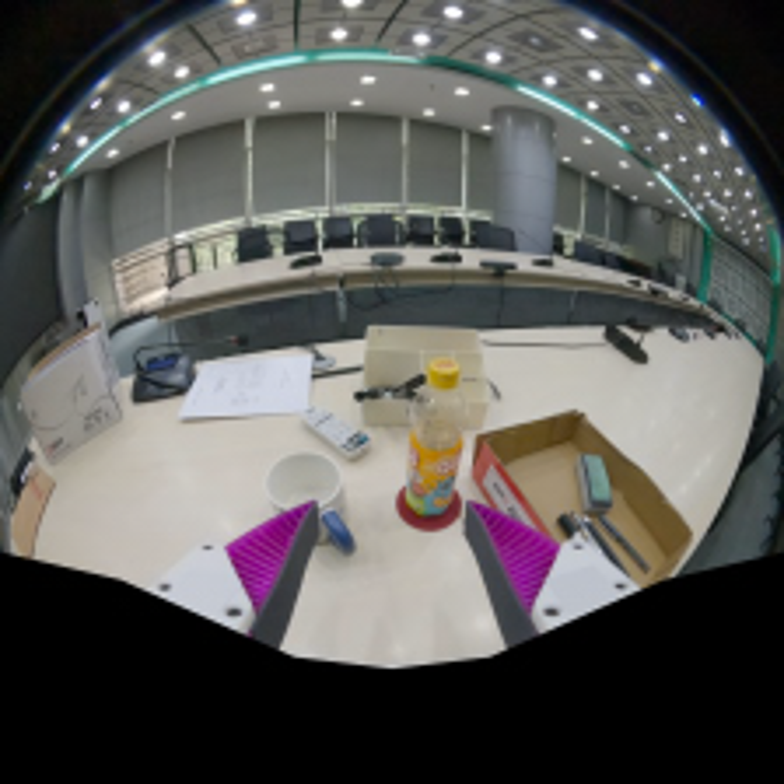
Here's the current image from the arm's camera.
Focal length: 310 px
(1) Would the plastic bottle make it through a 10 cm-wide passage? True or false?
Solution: true
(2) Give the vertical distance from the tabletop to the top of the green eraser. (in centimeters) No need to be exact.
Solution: about 4 cm
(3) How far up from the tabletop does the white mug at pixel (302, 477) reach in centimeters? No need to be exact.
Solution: about 7 cm
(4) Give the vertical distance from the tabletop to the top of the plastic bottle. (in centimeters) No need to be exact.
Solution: about 21 cm
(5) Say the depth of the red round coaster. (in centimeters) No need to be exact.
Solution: about 38 cm
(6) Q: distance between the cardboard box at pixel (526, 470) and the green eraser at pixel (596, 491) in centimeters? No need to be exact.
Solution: about 12 cm
